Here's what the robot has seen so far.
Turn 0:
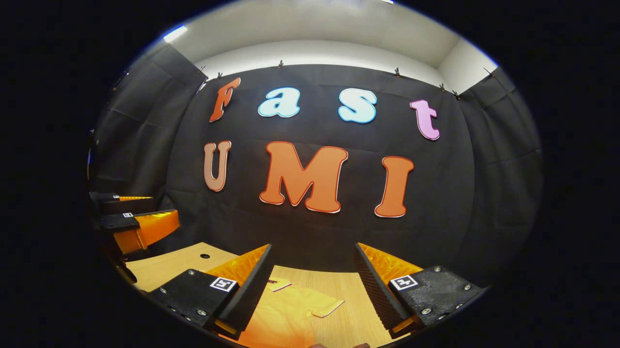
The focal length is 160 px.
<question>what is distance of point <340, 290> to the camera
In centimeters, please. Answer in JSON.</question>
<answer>{"value_cm": 45.7}</answer>
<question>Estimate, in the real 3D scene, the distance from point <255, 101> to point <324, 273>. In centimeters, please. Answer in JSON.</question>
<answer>{"value_cm": 110.0}</answer>
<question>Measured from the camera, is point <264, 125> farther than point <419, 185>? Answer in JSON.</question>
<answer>{"value": true}</answer>
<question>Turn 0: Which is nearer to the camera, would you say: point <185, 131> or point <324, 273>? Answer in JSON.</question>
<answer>{"value": "point <324, 273>"}</answer>
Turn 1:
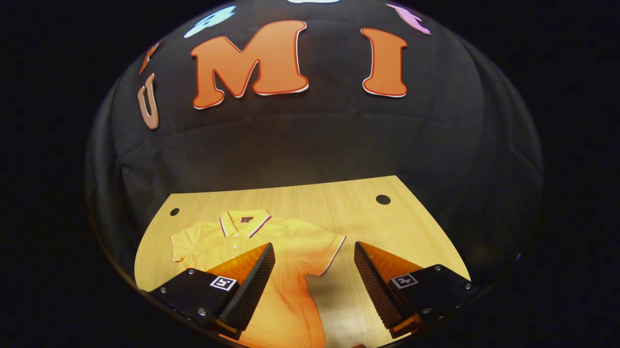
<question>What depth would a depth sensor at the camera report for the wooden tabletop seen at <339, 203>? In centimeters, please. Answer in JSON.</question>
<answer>{"value_cm": 48.7}</answer>
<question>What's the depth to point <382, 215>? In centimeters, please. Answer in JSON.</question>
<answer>{"value_cm": 41.7}</answer>
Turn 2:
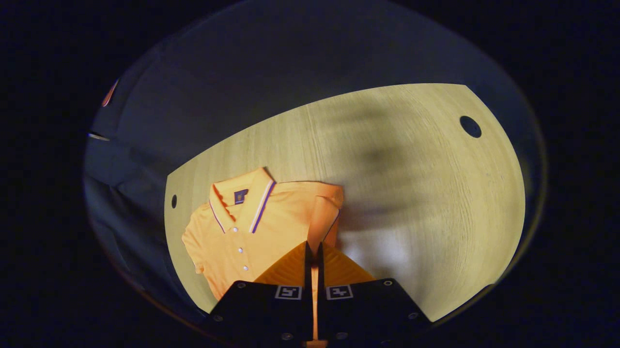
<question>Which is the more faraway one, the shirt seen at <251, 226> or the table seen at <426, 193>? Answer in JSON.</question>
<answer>{"value": "shirt"}</answer>
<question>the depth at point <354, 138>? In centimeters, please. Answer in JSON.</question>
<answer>{"value_cm": 21.9}</answer>
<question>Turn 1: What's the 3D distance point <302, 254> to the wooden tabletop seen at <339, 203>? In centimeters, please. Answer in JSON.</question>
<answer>{"value_cm": 22.8}</answer>
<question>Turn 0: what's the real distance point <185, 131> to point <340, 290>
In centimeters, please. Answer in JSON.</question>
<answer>{"value_cm": 134.6}</answer>
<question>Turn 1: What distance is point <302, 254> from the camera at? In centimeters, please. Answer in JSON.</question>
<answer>{"value_cm": 32.1}</answer>
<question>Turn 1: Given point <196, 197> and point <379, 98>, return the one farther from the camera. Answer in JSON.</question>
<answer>{"value": "point <196, 197>"}</answer>
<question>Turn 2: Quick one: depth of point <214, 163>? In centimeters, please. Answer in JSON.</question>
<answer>{"value_cm": 31.5}</answer>
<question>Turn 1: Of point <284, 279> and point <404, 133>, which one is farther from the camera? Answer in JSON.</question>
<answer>{"value": "point <404, 133>"}</answer>
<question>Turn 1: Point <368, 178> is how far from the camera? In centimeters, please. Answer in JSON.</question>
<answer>{"value_cm": 60.7}</answer>
